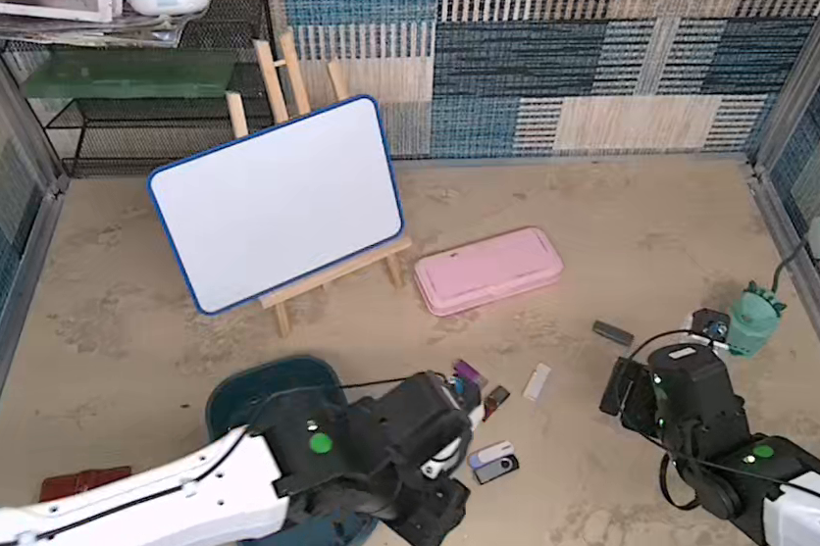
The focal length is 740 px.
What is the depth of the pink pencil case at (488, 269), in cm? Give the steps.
Actual span ≈ 21.4 cm
Edges: (419, 289), (557, 249)
Apparent span = sqrt((557 - 419)^2 + (289 - 249)^2) = 144 px
Depth = focal length * actual span / apparent span = 740 * 21.4 / 144 = 110.0 cm
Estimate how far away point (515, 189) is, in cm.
120.4
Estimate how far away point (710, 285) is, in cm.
107.7
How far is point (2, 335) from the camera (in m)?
1.09
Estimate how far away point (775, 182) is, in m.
1.25
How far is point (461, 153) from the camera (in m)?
1.27
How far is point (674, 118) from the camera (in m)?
1.22
